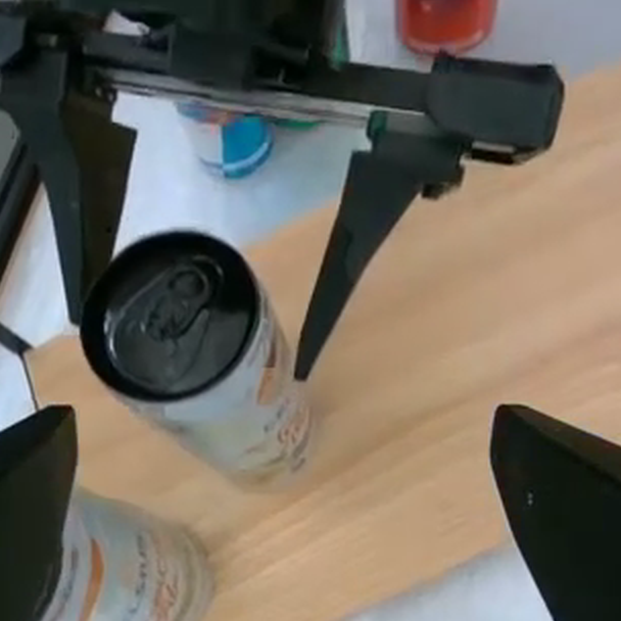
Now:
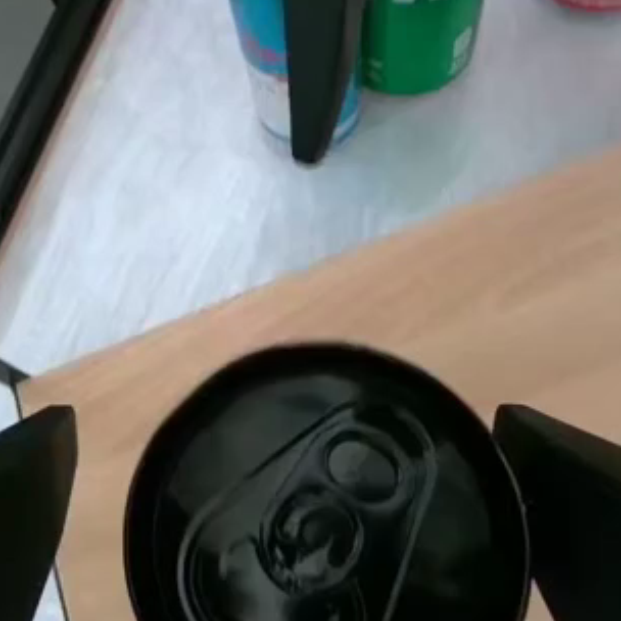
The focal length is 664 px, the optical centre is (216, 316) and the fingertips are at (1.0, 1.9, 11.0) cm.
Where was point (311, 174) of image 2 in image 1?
[238, 189]
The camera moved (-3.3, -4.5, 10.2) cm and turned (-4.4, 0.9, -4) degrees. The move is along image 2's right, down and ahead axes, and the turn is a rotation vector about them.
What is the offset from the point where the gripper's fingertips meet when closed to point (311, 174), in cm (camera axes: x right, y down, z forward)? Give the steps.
Match in image 1: (238, 189)
Lens distortion: small
Corrected for the turn = (238, 189) rotated by (4.4, -0.9, 4) degrees = (239, 137)
Disparity in x = 239 - 311 = -72 px
Pixels from centre = 239 - 216 = 23 px
Depth = (focal length * move right - pixels from centre * move ahead) / disparity = (664 * (-3.3) - 23 * 10.2) / (-72) = (-2191.2 - 234.6) / (-72) = -2425.8 / (-72) = 33.7 cm
Right of the camera = (x - centre x) * depth / focal length = (311 - 216) * 33.7 / 664 = 4.8 cm
Down from the camera = (y - centre y) * depth / focal length = (174 - 316) * 33.7 / 664 = -7.2 cm
From the fingertips = (right, down, depth) - fingertips = (4.8, -7.2, 33.7) - (1.0, 1.9, 11.0) = (3.8, -9.1, 22.7) cm
Between the fingers? no
